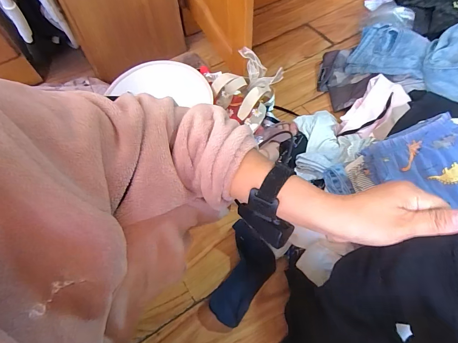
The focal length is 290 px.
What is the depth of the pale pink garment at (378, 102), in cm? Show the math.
Edge pixels: (384, 76), (338, 135)
Real size: about 18.5 cm
Size in the image = sqrt((384 - 338)^2 + (135 - 76)^2) = 75 px
Depth = focal length * real size / size in the image = 290 * 18.5 / 75 = 71.5 cm
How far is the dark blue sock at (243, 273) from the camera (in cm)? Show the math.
Edge pixels: (256, 234), (226, 326)
Real size: about 20.5 cm
Size in the image = sqrt((256 - 226)^2 + (326 - 234)^2) = 97 px
Depth = focal length * real size / size in the image = 290 * 20.5 / 97 = 61.3 cm
